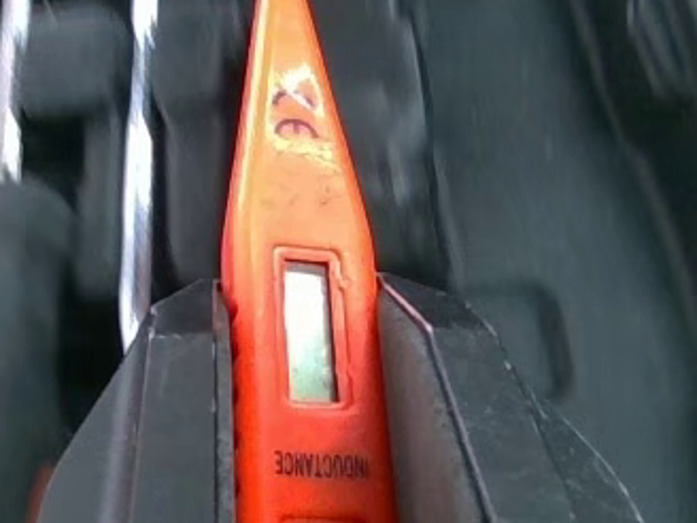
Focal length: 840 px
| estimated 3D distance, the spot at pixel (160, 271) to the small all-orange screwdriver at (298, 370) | 2.0 inches. |
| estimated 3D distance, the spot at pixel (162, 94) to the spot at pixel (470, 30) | 2.2 inches. |
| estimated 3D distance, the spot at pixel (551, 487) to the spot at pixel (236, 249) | 1.7 inches. |
